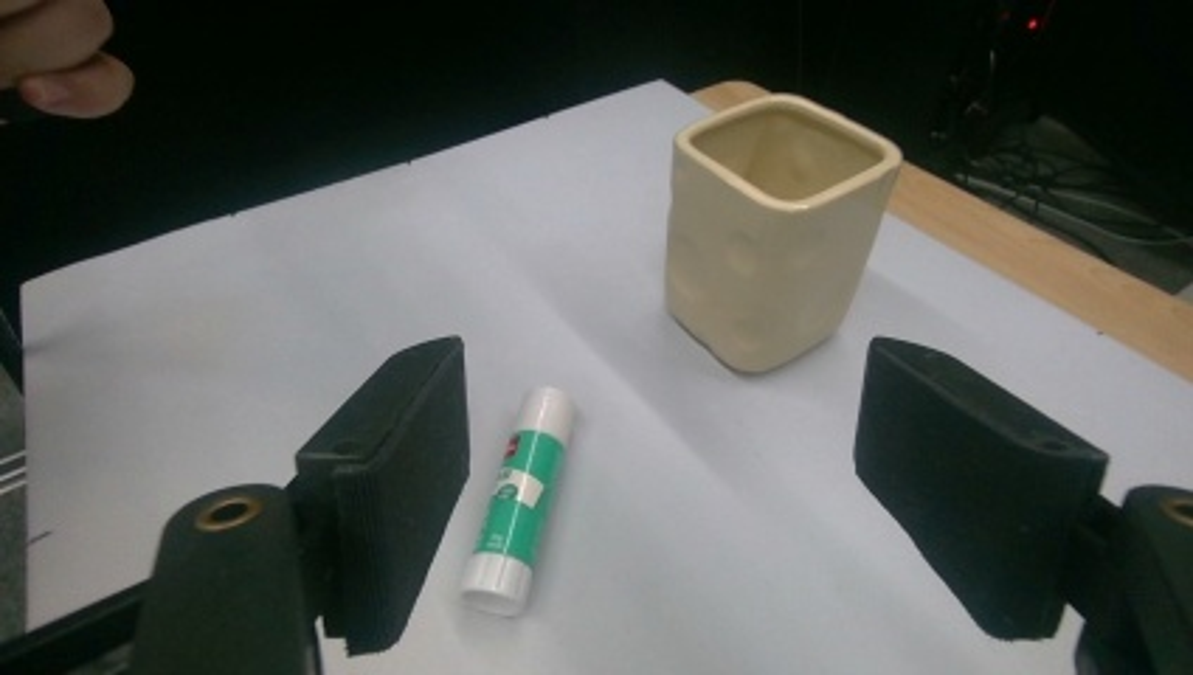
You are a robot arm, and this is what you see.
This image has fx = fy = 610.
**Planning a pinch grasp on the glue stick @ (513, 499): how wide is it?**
Around 2.3 cm

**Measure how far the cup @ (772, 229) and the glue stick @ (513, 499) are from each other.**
Around 15.1 cm

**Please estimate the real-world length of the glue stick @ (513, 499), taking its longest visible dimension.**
Around 9.8 cm

